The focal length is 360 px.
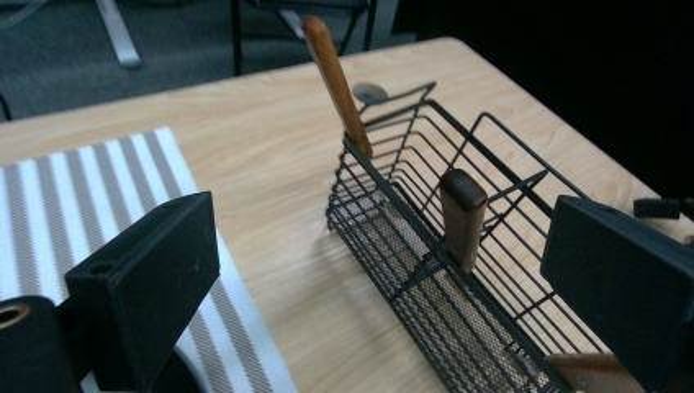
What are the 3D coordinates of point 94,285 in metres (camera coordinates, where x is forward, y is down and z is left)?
(0.054, 0.014, 0.039)

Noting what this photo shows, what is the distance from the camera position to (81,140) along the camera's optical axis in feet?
1.12

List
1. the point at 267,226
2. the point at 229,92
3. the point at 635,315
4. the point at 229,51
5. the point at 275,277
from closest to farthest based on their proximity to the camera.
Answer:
the point at 635,315 → the point at 275,277 → the point at 267,226 → the point at 229,92 → the point at 229,51

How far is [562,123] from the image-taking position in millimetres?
510

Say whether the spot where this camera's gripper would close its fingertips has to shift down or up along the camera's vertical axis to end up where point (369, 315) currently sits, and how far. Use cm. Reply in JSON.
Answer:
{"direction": "down", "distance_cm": 8.8}

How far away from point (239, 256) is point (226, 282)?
0.98 inches

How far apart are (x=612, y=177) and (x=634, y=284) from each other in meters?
0.48

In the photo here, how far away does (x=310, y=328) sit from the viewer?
0.27m

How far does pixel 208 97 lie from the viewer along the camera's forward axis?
0.41 metres

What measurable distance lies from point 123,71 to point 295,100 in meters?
1.21

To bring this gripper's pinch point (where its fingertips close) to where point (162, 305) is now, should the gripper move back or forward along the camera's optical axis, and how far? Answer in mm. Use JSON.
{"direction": "back", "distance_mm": 45}

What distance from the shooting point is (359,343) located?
271mm

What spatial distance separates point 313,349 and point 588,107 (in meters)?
1.02

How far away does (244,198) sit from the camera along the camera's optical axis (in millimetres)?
334

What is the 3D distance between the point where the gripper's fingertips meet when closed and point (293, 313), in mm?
190

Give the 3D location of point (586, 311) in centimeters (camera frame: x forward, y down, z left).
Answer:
(7.9, 2.6, -5.4)

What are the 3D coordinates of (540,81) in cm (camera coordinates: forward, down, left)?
(107.1, -35.1, -58.8)

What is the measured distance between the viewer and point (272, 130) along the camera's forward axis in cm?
39.7

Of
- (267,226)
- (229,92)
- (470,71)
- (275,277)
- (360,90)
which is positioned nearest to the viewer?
(275,277)

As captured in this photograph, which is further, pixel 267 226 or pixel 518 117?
pixel 518 117

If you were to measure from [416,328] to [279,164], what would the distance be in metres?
0.20

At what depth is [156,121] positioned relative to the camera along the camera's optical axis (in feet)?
1.23

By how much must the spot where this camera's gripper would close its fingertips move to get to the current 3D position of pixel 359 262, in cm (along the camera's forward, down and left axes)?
(19.8, 5.0, -0.1)

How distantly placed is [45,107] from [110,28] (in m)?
0.44

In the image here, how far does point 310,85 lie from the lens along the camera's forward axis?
459 mm

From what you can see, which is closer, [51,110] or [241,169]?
[241,169]

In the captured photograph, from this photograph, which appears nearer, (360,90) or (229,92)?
(229,92)
